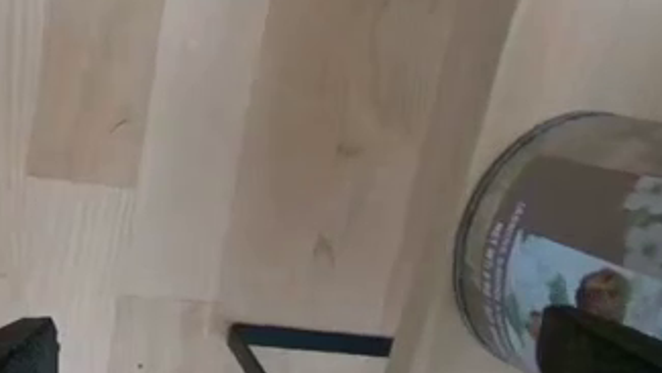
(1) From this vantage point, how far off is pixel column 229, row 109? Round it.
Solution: 30 cm.
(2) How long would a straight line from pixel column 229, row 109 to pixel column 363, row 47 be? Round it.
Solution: 7 cm.
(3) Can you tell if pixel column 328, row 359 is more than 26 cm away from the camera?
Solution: Yep.
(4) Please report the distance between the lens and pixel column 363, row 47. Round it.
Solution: 32 cm.
